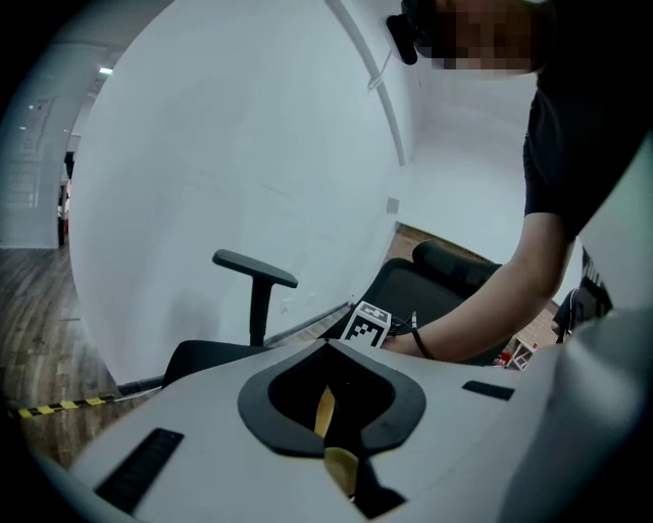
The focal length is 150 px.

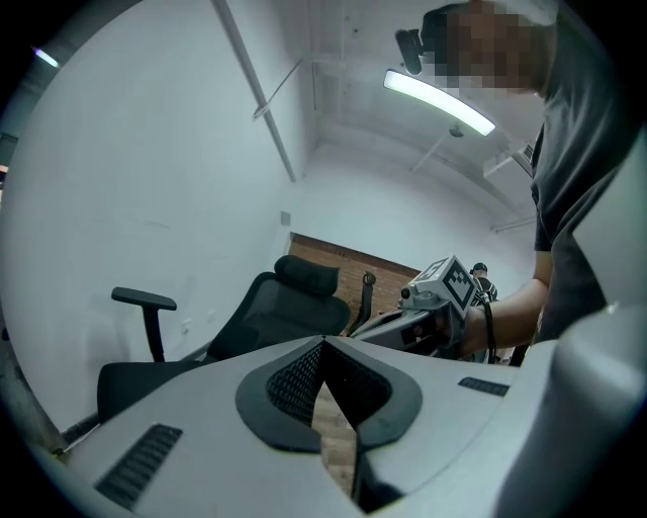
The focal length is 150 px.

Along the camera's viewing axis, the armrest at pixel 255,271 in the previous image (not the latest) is 38.4 centimeters out.
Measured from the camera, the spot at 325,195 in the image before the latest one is 90.8 centimeters away.
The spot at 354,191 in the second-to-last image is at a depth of 114.4 centimeters.
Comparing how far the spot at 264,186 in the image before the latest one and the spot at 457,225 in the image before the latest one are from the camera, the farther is the spot at 457,225 in the image before the latest one.
